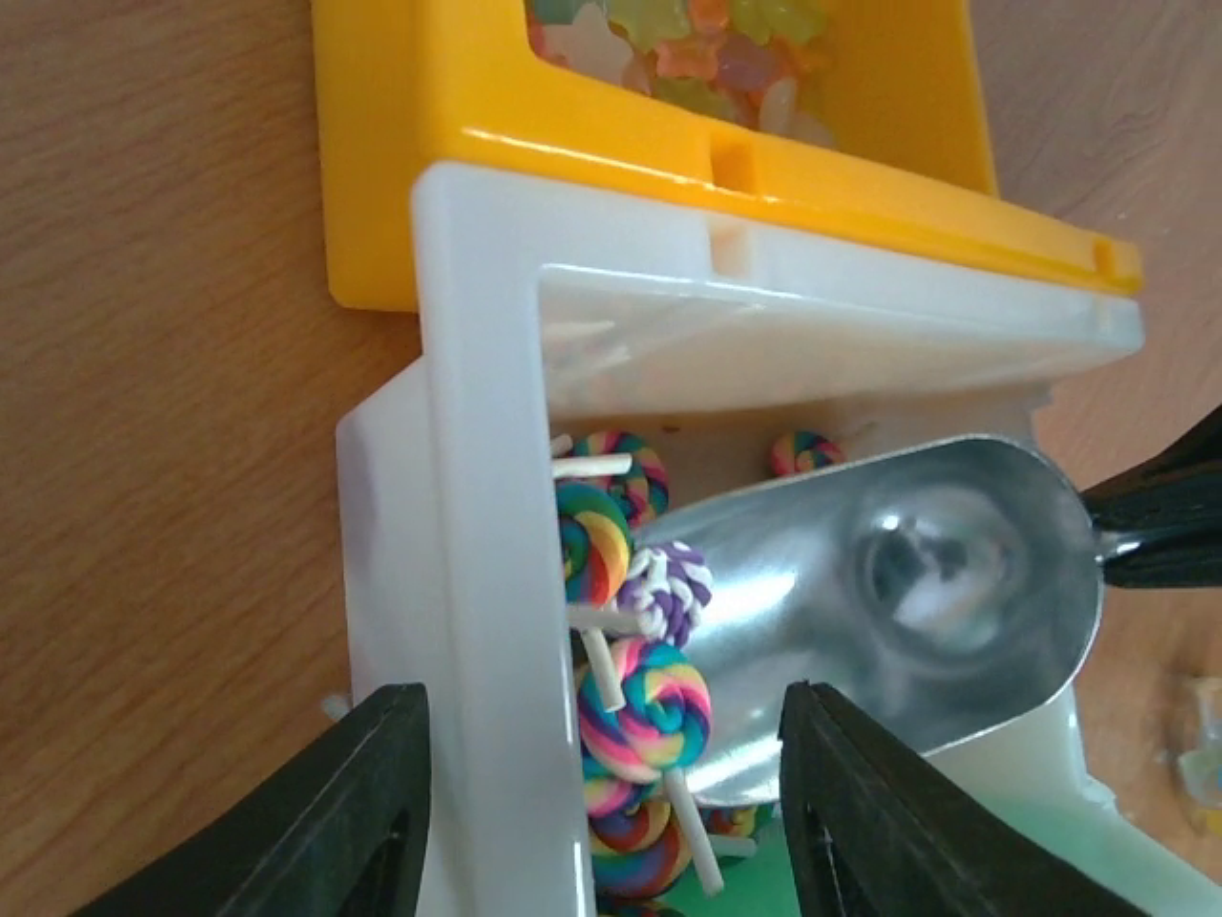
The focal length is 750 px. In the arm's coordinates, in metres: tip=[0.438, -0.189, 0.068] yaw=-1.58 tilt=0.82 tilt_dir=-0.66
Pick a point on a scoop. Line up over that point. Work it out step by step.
Scoop: at (927, 581)
Where the gripper would land: (450, 689)
Gap right in the image ≈ 0.090 m
Gap up in the image ≈ 0.020 m
Image right, in the arm's axes = (cos(yaw), sin(yaw)) = (cos(-1.58), sin(-1.58)) = (-0.009, -1.000)
Image up, in the arm's axes = (-sin(yaw), cos(yaw)) = (1.000, -0.009)
Move = gap right × image right + gap up × image up = 0.090 × (-0.009, -1.000) + 0.020 × (1.000, -0.009) = (0.019, -0.090) m
Goal = tip + move = (0.438, -0.189) + (0.019, -0.090) = (0.457, -0.279) m
Length of the move = √(0.019² + (-0.090)²) = 0.092 m
Lined up before moving (within 0.02 m)? 0.092 ≥ 0.02, so no
